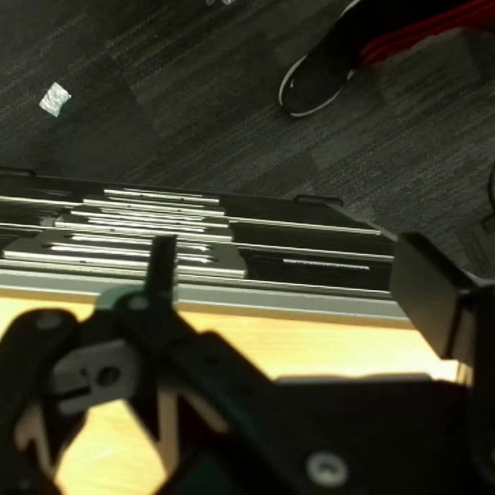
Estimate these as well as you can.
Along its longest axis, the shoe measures 171mm.
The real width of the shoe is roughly 120mm.
